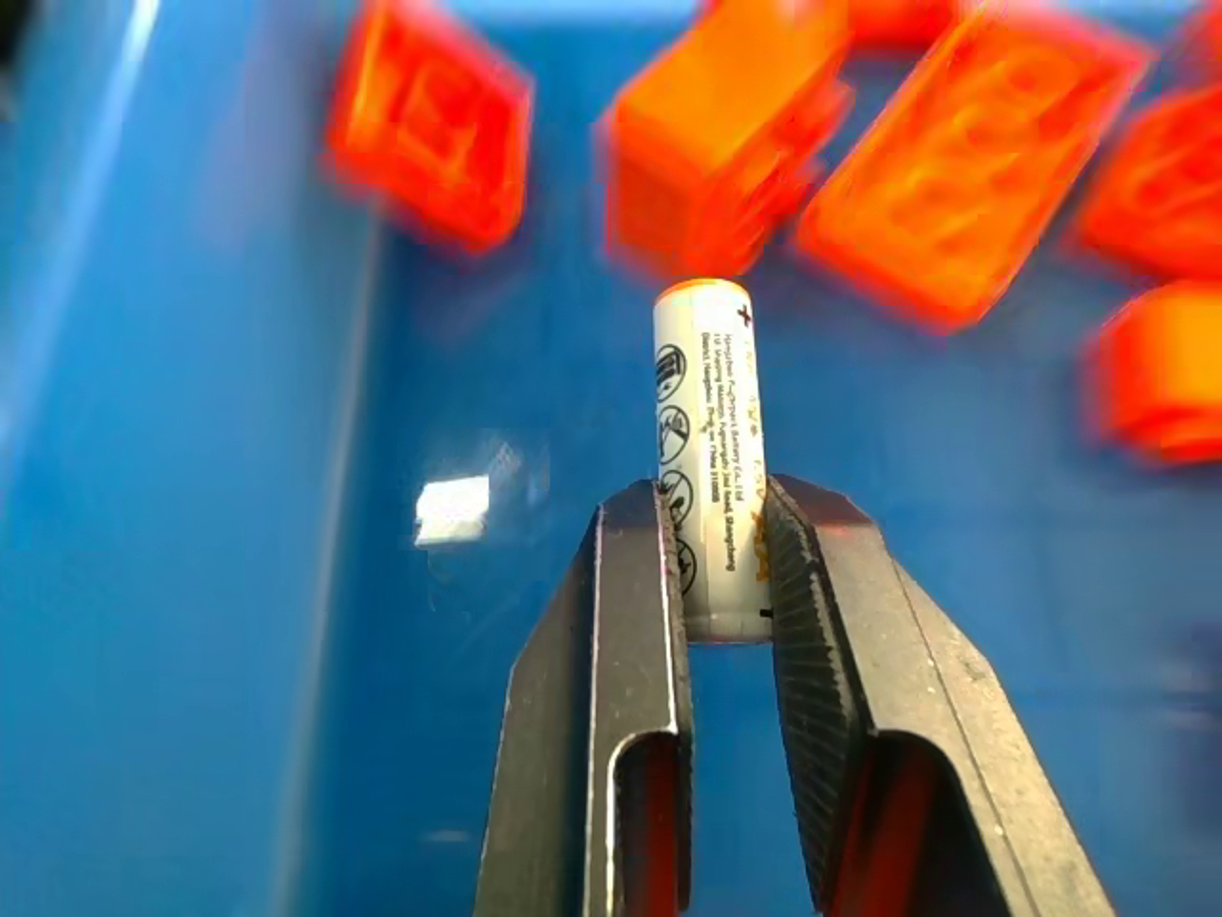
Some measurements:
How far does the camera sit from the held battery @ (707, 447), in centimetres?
10.2 cm
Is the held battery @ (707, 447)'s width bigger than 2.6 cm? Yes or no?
no
